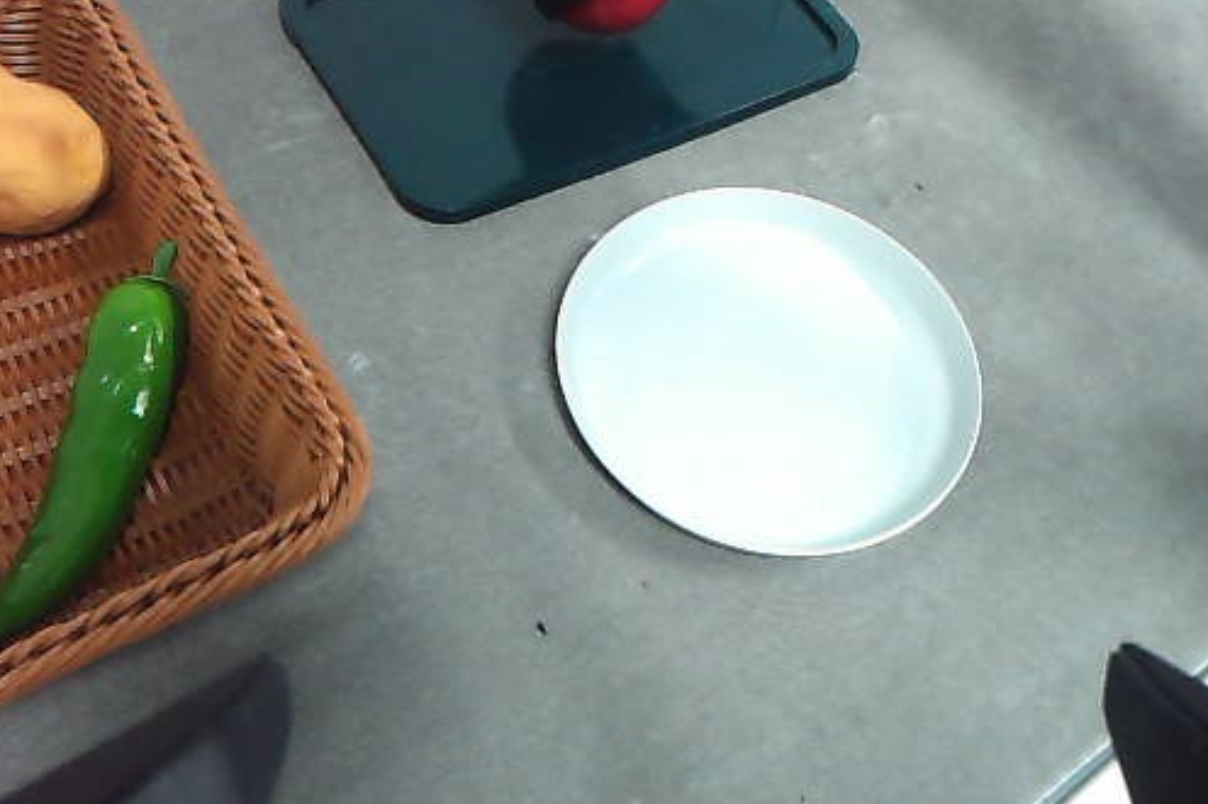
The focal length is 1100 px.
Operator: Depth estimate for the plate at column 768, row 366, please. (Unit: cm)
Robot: Estimated at 48.8 centimetres.
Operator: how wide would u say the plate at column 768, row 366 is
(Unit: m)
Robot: Approximately 0.185 metres.
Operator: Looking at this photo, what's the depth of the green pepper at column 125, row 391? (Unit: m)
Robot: I'd estimate 0.387 metres.
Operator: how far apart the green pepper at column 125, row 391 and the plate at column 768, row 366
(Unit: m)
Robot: Somewhere around 0.251 metres.
